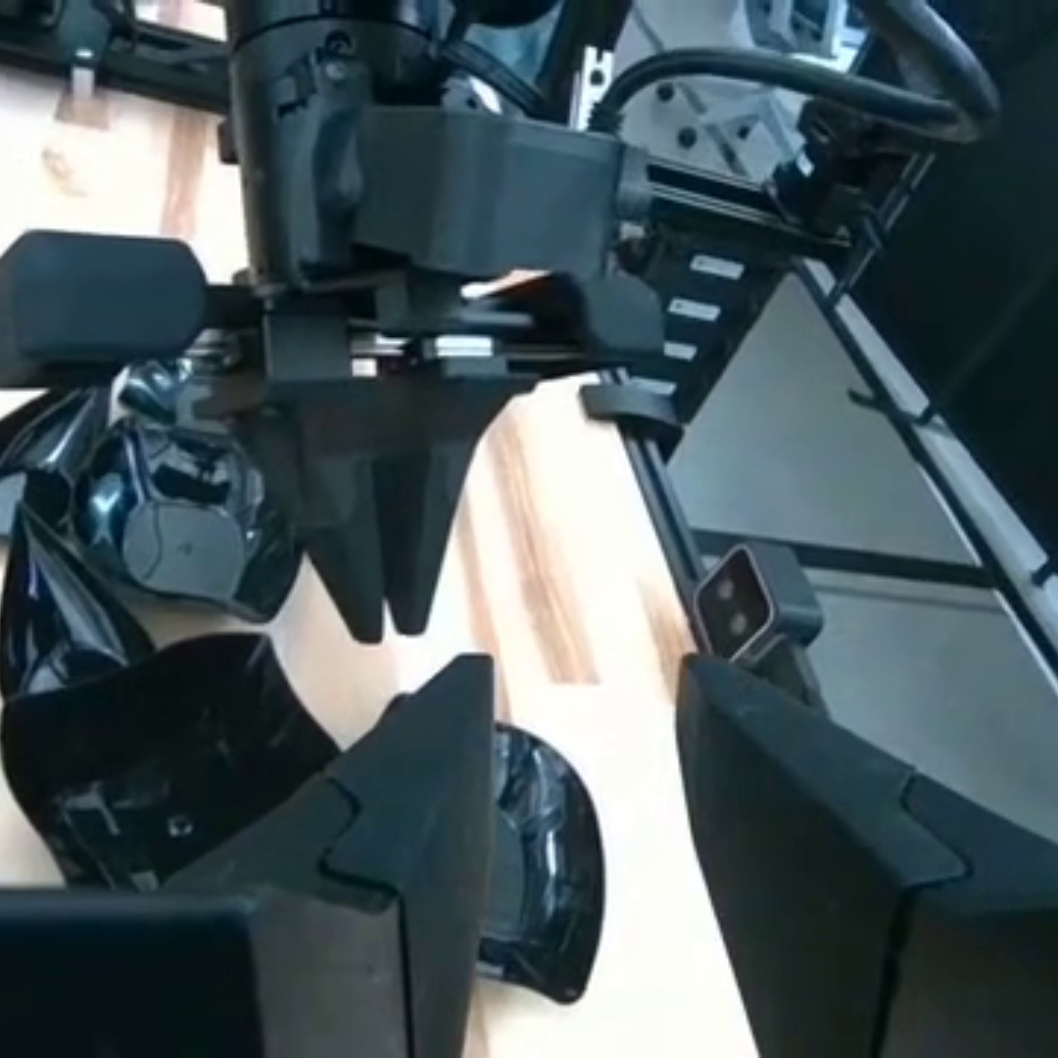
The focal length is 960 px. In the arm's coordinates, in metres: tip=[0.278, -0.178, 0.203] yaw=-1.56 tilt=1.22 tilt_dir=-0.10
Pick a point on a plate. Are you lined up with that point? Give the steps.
Plate: at (148, 545)
Where the gripper would land if lowered vertically: below the image
Offset right in the image: about -0.095 m
Offset up in the image: about 0.193 m
Image right, in the arm's axes = (cos(yaw), sin(yaw)) = (cos(-1.56), sin(-1.56)) = (0.011, -1.000)
Image up, in the arm's axes = (-sin(yaw), cos(yaw)) = (1.000, 0.011)
Move = offset right * image right + offset up * image up = -0.095 * (0.011, -1.000) + 0.193 * (1.000, 0.011) = (0.192, 0.097) m
New position = tip + move = (0.278, -0.178) + (0.192, 0.097) = (0.470, -0.081) m
Distance to move = sqrt(0.192^2 + 0.097^2) = 0.215 m
Lined up (within 0.02 m)? 0.215 >= 0.02, so no
